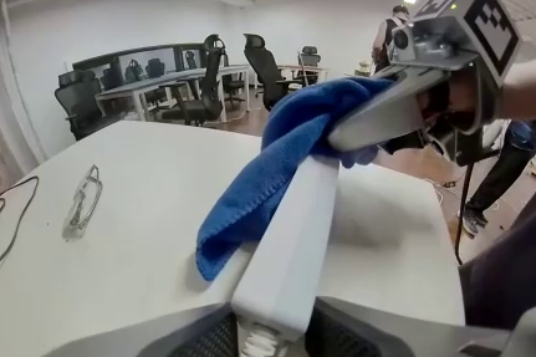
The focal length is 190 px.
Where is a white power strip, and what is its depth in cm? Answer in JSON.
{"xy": [291, 235], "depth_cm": 9.7}
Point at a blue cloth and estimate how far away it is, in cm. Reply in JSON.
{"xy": [266, 161], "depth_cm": 13.0}
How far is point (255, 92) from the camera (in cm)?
372.0
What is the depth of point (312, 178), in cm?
12.3
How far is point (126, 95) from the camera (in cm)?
150.1
